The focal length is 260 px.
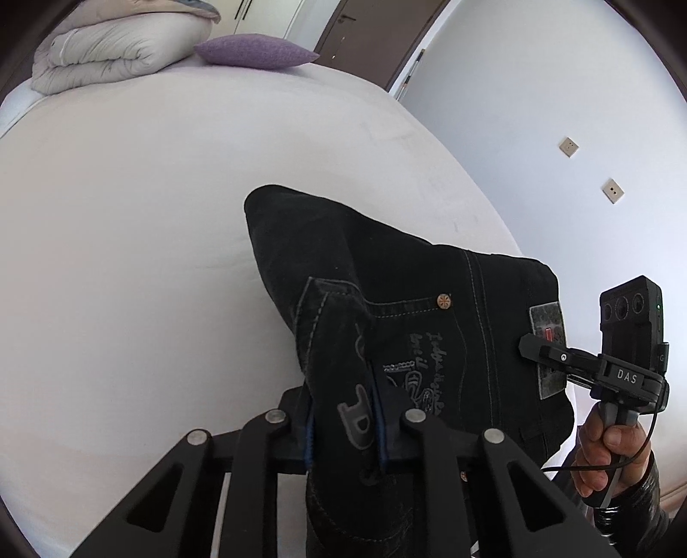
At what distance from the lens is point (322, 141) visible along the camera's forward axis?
40.1 centimetres

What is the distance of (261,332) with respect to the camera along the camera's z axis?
0.191 metres

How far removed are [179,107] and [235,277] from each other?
42.7 centimetres

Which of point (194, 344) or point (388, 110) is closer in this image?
point (194, 344)

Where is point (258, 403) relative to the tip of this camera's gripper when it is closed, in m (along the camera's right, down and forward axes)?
(-0.056, 0.035, 0.031)

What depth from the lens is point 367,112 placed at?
0.624 m

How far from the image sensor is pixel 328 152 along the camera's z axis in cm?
38.4

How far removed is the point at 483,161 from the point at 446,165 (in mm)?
1273

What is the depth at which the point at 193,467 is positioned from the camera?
0.051 metres

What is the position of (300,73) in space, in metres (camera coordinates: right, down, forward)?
(-0.160, -0.849, 0.721)

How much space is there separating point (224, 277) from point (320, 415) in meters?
0.158

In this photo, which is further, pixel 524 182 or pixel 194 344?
pixel 524 182

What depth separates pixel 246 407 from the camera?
0.156 metres

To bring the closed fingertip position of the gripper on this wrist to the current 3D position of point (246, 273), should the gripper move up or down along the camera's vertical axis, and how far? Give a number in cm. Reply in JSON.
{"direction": "up", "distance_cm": 5.6}

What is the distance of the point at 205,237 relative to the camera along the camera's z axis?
21.6 cm

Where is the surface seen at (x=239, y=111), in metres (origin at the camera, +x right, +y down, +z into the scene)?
(-0.192, -0.348, 0.375)

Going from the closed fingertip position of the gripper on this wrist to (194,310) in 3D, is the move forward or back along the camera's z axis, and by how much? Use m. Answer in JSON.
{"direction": "forward", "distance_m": 0.047}

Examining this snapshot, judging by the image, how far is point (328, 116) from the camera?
19.33 inches

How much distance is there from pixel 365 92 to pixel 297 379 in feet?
3.603

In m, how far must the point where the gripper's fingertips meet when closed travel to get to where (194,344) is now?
0.109

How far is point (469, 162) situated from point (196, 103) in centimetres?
183.6

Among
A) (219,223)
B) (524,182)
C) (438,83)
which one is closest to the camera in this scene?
(219,223)

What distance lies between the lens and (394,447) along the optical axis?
0.067m

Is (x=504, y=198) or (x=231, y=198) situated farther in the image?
(x=504, y=198)

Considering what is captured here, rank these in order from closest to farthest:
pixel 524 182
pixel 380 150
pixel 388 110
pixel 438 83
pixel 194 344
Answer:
pixel 194 344
pixel 380 150
pixel 388 110
pixel 524 182
pixel 438 83

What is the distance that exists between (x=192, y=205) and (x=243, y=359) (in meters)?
0.172

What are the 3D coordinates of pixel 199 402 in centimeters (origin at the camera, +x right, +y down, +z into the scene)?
(-9.3, 6.8, 14.6)
